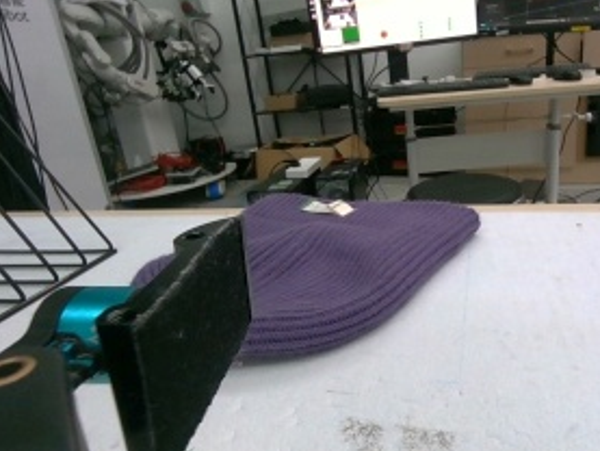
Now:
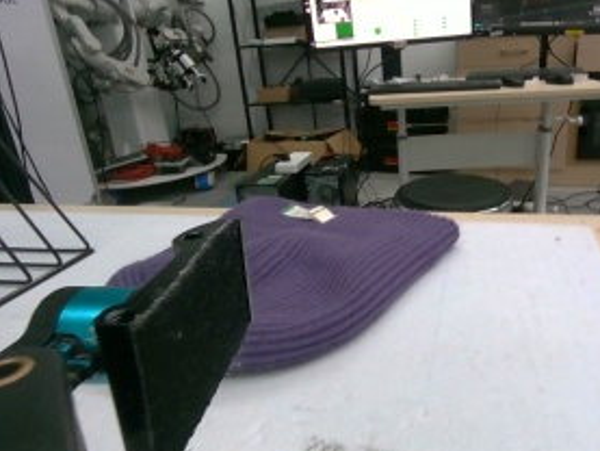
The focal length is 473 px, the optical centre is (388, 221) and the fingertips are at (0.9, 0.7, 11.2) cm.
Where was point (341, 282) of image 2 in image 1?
[366, 271]
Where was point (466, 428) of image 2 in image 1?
[503, 405]
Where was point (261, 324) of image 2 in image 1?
[291, 311]
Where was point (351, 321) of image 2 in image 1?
[380, 307]
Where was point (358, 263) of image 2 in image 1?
[382, 252]
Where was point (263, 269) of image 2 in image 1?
[287, 261]
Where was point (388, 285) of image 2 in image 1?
[414, 272]
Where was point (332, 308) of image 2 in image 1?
[359, 295]
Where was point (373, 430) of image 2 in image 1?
[409, 410]
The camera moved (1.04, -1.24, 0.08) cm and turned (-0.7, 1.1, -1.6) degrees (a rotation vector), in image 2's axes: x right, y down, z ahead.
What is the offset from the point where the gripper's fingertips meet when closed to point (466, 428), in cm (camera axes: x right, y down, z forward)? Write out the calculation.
Same point in image 1: (503, 405)
Lens distortion: small
With the camera's turn undone = (503, 405) rotated by (0.7, -1.1, 1.6) degrees = (488, 401)
Parallax in y = 401 - 428 = -27 px
Pixels from centre = 401 - 221 = 180 px
Depth = (focal length * move down - pixels from centre * move ahead) / parallax = (473 * (-1.24) - 180 * 0.08) / (-27) = (-586.52 - 14.4) / (-27) = -600.92 / (-27) = 22.3 cm
Right of the camera = (x - centre x) * depth / focal length = (466 - 388) * 22.3 / 473 = 3.7 cm
Down from the camera = (y - centre y) * depth / focal length = (428 - 221) * 22.3 / 473 = 9.8 cm
From the fingertips = (right, down, depth) - fingertips = (3.7, 9.8, 22.3) - (0.9, 0.7, 11.2) = (2.8, 9.1, 11.1) cm
Between the fingers? no
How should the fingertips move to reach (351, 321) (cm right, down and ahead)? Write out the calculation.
Same point in image 1: (380, 307)
Lens distortion: small
With the camera's turn undone = (380, 307) rotated by (0.7, -1.1, 1.6) degrees = (369, 301)
Parallax in y = 301 - 321 = -20 px
Pixels from centre = 301 - 221 = 80 px
Depth = (focal length * move down - pixels from centre * move ahead) / parallax = (473 * (-1.24) - 80 * 0.08) / (-20) = (-586.52 - 6.4) / (-20) = -592.92 / (-20) = 29.6 cm
Right of the camera = (x - centre x) * depth / focal length = (351 - 388) * 29.6 / 473 = -2.3 cm
Down from the camera = (y - centre y) * depth / focal length = (321 - 221) * 29.6 / 473 = 6.3 cm
From the fingertips = (right, down, depth) - fingertips = (-2.3, 6.3, 29.6) - (0.9, 0.7, 11.2) = (-3.2, 5.6, 18.4) cm
Between the fingers? no
